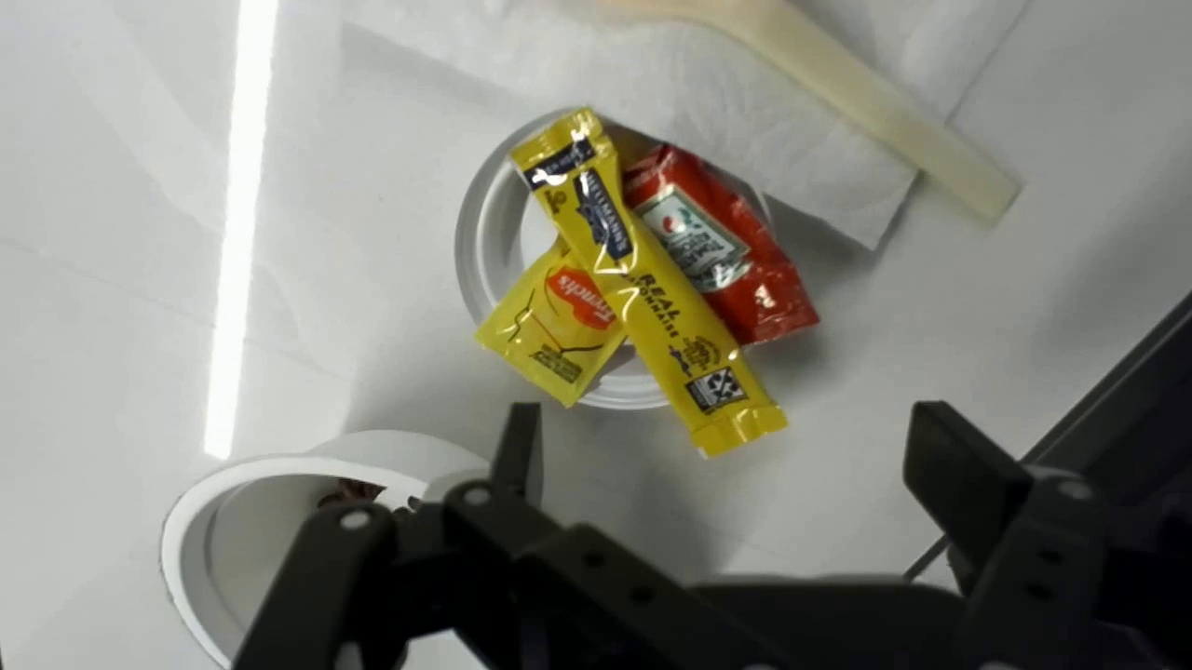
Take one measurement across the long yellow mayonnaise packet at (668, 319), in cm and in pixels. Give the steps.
Actual size ≈ 10.6 cm
Edges: (548, 128), (745, 442)
Apparent size = √((745 - 548)² + (442 - 128)²) = 371 px
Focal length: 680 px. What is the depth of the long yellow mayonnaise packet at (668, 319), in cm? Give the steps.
Depth = focal length × actual size / apparent size = 680 × 10.6 / 371 = 19.4 cm
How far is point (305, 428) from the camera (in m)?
0.27
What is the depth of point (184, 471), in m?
0.29
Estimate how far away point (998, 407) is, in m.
0.21
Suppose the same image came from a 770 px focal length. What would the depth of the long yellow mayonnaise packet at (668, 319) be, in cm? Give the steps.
Depth = focal length × actual size / apparent size = 770 × 10.6 / 371 = 22.0 cm
